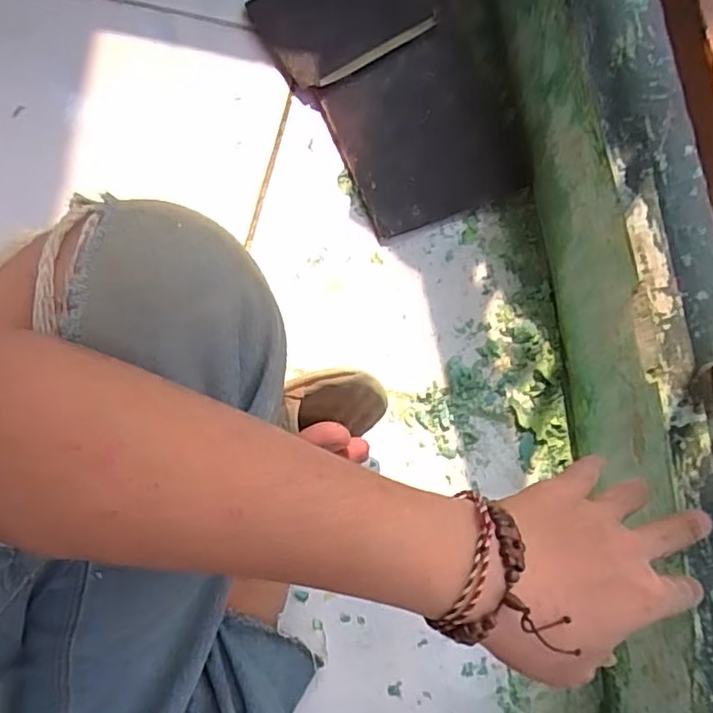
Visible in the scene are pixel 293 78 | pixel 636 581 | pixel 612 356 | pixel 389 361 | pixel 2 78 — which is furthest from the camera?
pixel 2 78

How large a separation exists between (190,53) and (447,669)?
0.55 meters

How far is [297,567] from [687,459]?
0.24m

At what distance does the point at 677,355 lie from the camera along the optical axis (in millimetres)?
364

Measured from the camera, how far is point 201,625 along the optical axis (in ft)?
0.99

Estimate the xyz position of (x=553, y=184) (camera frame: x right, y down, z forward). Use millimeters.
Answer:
(155, -135, 490)

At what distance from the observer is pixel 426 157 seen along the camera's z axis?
1.734 ft

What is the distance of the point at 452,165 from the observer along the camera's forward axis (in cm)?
53.2

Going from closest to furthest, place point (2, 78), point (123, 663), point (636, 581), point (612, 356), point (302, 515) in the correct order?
point (302, 515), point (636, 581), point (123, 663), point (612, 356), point (2, 78)

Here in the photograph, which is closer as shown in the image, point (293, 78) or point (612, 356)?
point (612, 356)

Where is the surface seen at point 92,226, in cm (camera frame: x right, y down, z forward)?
(-11.6, -5.7, 26.2)

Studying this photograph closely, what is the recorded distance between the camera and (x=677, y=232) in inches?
15.37

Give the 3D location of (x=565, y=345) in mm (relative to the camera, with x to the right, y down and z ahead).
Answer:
(163, -8, 482)

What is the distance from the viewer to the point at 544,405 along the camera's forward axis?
18.61 inches

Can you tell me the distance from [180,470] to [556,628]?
15.4 cm

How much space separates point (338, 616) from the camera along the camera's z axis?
0.41 m

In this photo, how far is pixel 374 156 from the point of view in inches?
20.53

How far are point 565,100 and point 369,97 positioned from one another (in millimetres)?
170

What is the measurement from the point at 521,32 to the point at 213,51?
271 millimetres

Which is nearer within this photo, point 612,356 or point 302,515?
point 302,515

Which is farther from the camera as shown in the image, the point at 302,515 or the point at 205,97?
the point at 205,97

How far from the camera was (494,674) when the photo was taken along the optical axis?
1.359ft

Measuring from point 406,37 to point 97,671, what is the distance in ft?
1.80
